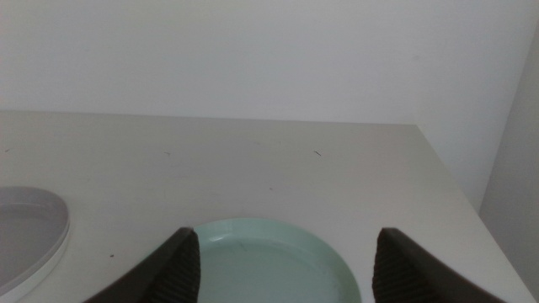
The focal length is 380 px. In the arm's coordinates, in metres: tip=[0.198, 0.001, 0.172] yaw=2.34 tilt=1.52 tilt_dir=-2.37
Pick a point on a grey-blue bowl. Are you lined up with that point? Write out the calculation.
Grey-blue bowl: at (25, 227)
Going straight down, the gripper lands: below the image
Gap right in the image ≈ -0.259 m
Gap up in the image ≈ 0.227 m
Image right, in the arm's axes = (cos(yaw), sin(yaw)) = (cos(2.34), sin(2.34)) = (-0.696, 0.718)
Image up, in the arm's axes = (-sin(yaw), cos(yaw)) = (-0.718, -0.696)
Move = gap right · image right + gap up · image up = -0.259 · (-0.696, 0.718) + 0.227 · (-0.718, -0.696) = (0.017, -0.344) m
New position = tip + move = (0.198, 0.001) + (0.017, -0.344) = (0.215, -0.343) m
Distance to move = √(0.017² + (-0.344)²) = 0.344 m
Lined up (within 0.02 m)? 0.344 ≥ 0.02, so no
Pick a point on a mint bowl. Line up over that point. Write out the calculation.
Mint bowl: at (269, 265)
Going straight down, the gripper lands: below the image
Gap right in the image ≈ -0.011 m
Gap up in the image ≈ 0.177 m
Image right, in the arm's axes = (cos(yaw), sin(yaw)) = (cos(2.34), sin(2.34)) = (-0.696, 0.718)
Image up, in the arm's axes = (-sin(yaw), cos(yaw)) = (-0.718, -0.696)
Move = gap right · image right + gap up · image up = -0.011 · (-0.696, 0.718) + 0.177 · (-0.718, -0.696) = (-0.119, -0.131) m
New position = tip + move = (0.198, 0.001) + (-0.119, -0.131) = (0.079, -0.130) m
Distance to move = √((-0.119)² + (-0.131)²) = 0.177 m
Lined up before moving (within 0.02 m)? 0.177 ≥ 0.02, so no
